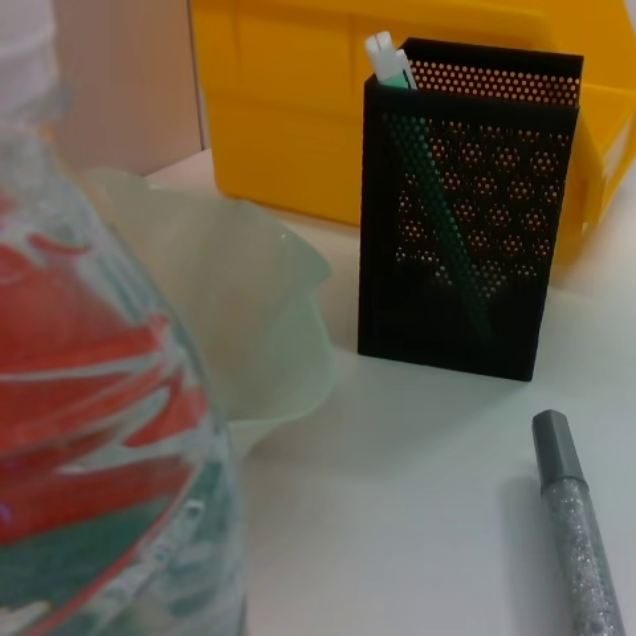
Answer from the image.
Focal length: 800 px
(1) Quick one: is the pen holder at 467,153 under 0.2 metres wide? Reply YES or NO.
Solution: YES
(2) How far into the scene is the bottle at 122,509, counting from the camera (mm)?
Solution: 92 millimetres
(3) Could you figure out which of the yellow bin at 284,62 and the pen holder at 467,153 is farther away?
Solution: the yellow bin
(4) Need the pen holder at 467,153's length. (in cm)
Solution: 12.9 centimetres
